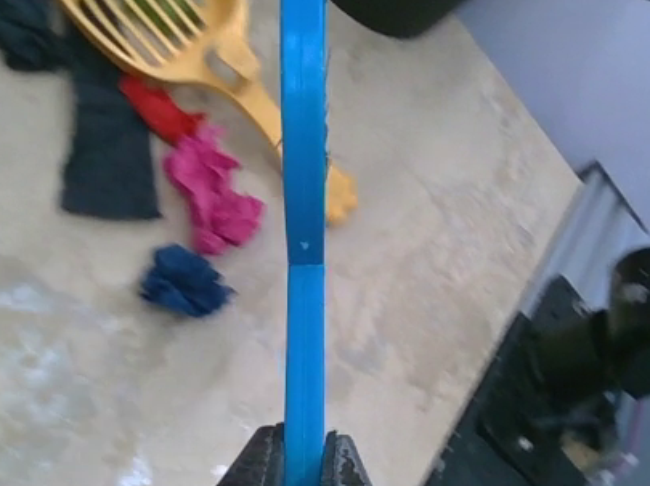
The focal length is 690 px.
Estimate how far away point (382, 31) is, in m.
0.587
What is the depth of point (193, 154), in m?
0.386
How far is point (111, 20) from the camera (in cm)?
41.3
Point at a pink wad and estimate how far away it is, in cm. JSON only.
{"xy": [198, 164], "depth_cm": 38.5}
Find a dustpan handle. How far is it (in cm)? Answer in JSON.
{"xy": [300, 443], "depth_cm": 13.1}
